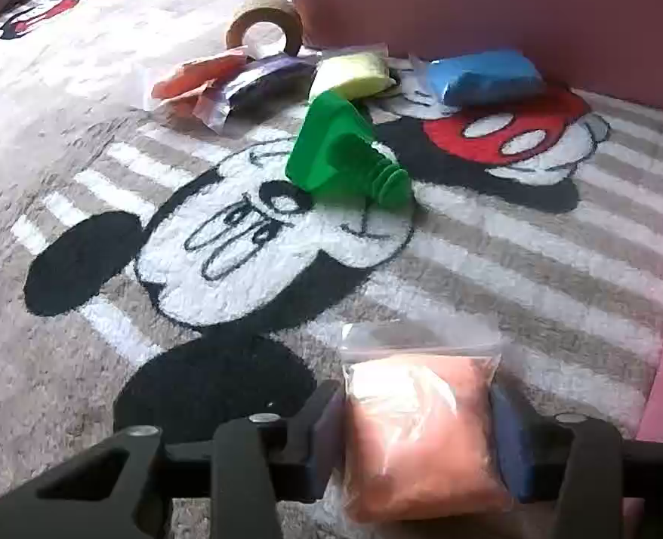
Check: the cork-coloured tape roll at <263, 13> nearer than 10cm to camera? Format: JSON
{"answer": false}

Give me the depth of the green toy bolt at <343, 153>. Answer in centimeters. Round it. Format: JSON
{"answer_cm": 21}

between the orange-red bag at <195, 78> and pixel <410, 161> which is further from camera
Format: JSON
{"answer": "orange-red bag at <195, 78>"}

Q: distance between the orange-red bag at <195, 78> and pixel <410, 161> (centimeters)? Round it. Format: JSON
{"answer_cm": 14}

